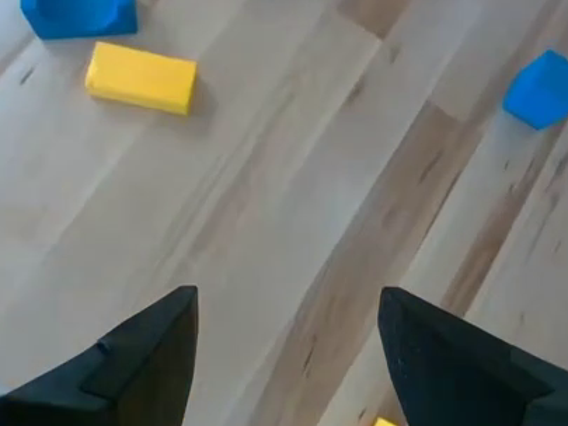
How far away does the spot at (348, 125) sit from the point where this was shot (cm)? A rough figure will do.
~29 centimetres.

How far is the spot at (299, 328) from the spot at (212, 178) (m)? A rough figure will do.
~0.10 metres.

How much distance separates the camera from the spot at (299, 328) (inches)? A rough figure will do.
~10 inches.

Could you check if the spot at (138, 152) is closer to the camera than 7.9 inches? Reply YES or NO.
NO.

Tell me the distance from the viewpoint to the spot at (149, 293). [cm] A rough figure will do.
~25 centimetres.

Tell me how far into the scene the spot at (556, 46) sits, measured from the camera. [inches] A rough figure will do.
~13 inches.

